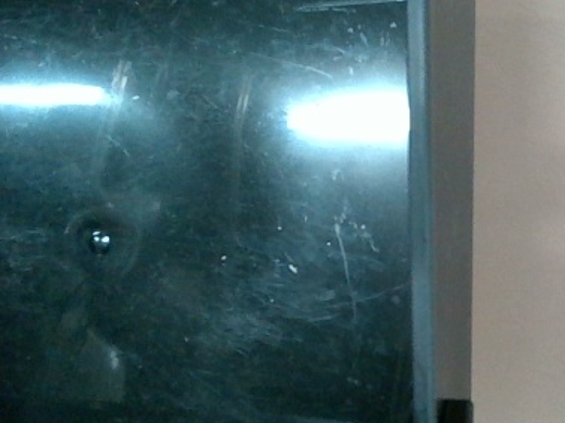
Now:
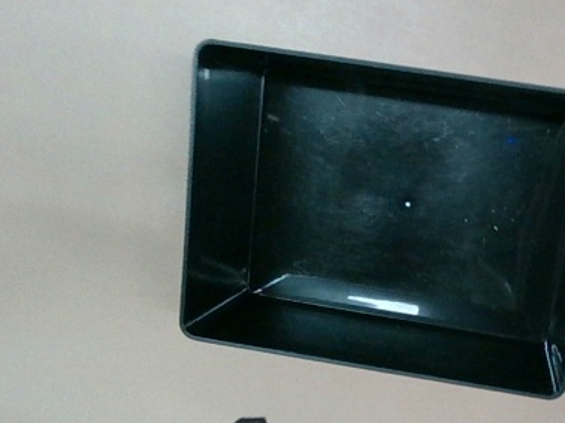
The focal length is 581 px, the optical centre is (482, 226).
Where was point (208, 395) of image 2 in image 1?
out of view
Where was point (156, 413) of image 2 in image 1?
out of view
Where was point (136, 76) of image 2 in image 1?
out of view
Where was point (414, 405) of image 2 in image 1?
out of view
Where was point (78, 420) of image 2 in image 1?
out of view
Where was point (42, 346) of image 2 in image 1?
out of view
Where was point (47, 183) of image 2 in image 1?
out of view
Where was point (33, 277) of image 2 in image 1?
out of view
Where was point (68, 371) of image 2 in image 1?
out of view
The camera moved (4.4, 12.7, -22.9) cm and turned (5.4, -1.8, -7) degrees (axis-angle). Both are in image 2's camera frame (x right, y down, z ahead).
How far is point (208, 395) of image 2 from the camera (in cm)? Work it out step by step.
Same point in image 1: out of view, so can't triangulate
Depth ≈ 58.6 cm
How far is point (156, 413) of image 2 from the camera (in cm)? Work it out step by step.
Same point in image 1: out of view, so can't triangulate
Depth ≈ 59.3 cm
